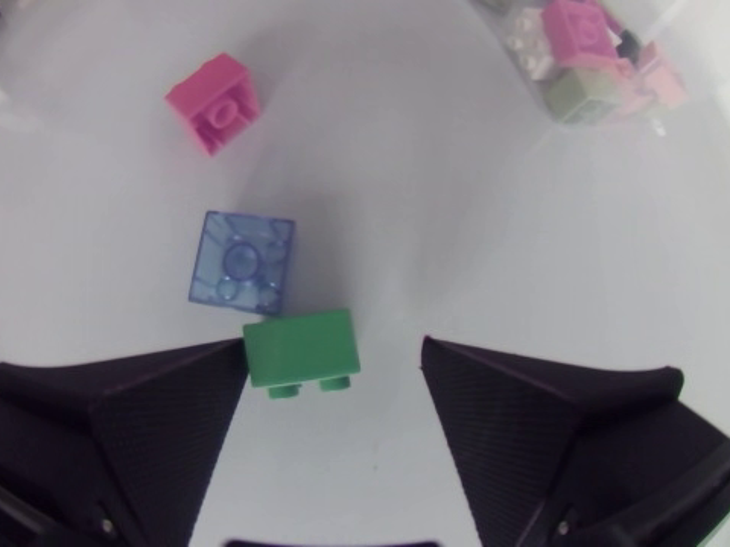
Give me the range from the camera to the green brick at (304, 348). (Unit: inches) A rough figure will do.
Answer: 4 in
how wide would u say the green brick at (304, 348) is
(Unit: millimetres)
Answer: 19 mm
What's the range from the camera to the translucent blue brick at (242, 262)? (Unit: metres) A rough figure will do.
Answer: 0.11 m
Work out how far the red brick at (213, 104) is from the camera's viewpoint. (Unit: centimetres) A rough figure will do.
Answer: 12 cm
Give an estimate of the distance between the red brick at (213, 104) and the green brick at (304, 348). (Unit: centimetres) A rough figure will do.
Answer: 10 cm
